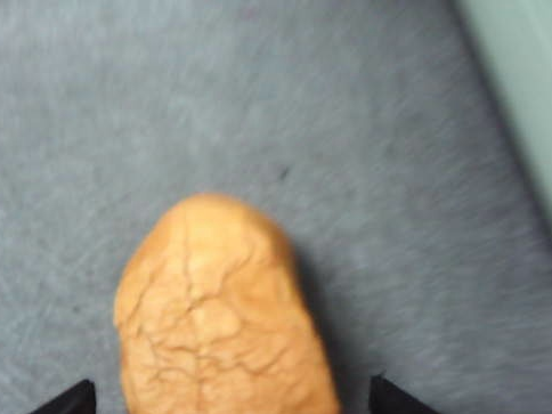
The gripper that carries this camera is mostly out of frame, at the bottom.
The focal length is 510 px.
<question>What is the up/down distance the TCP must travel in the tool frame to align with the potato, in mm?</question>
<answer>up 7</answer>
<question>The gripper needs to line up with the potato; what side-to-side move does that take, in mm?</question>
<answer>left 3</answer>
